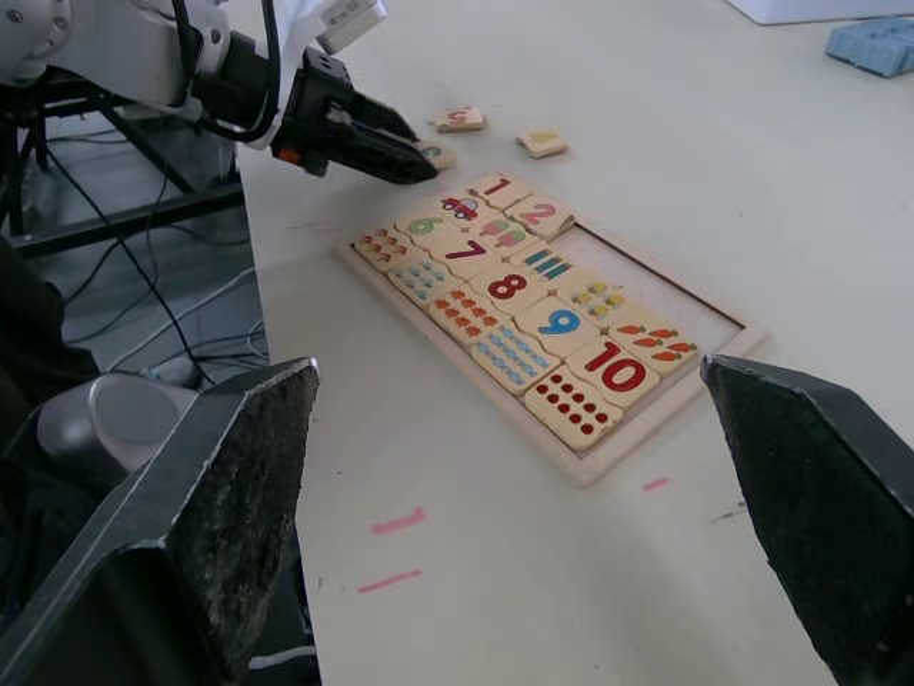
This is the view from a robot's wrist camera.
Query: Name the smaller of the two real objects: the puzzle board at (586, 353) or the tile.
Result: the tile
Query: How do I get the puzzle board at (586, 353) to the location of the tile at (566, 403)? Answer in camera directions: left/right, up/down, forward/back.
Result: left: 1.3 centimetres / down: 2.1 centimetres / back: 1.8 centimetres
